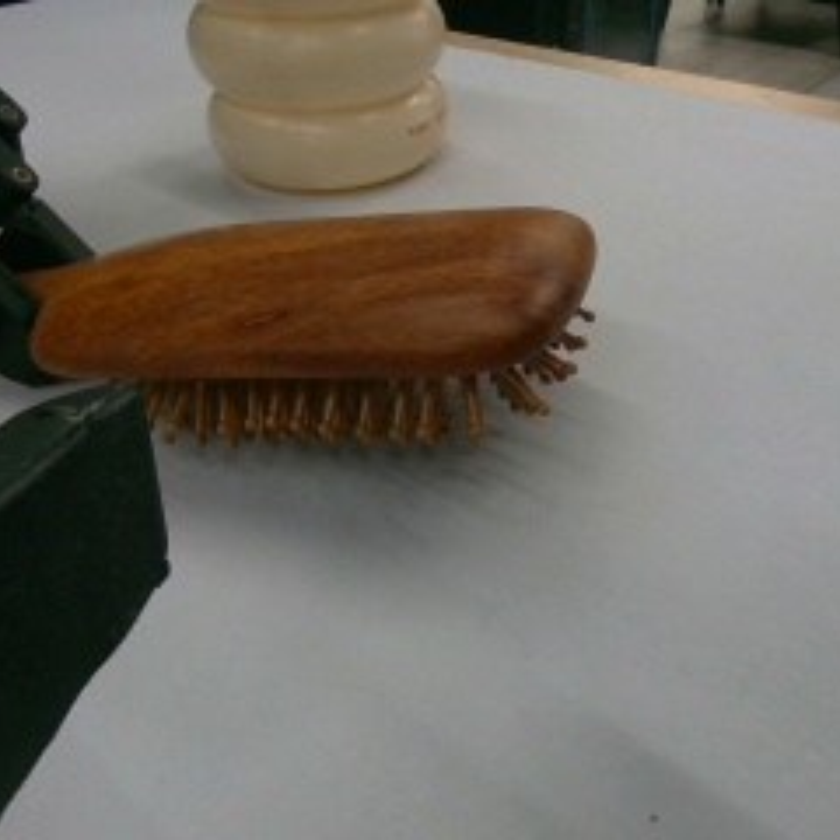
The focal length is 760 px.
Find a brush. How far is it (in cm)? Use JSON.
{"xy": [316, 327], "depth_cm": 15.9}
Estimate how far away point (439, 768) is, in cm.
13.1
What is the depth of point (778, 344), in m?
0.226
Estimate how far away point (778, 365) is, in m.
0.217
